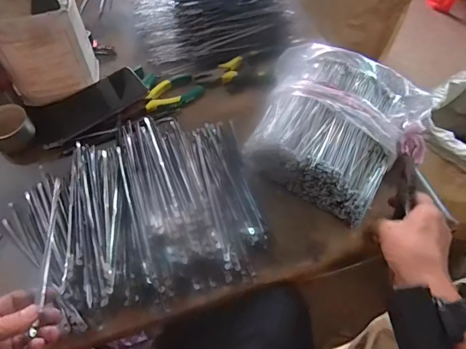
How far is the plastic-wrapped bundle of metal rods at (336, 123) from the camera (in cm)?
51.4
